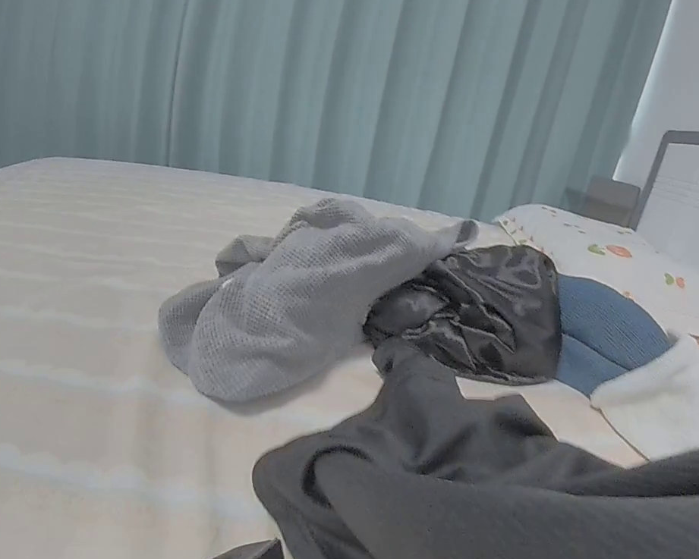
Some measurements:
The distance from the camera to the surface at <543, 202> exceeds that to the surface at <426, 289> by 1.089 meters.
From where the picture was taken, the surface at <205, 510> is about 0.174 meters away.
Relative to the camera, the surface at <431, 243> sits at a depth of 0.345 meters.
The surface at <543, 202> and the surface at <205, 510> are 1.565 meters apart.
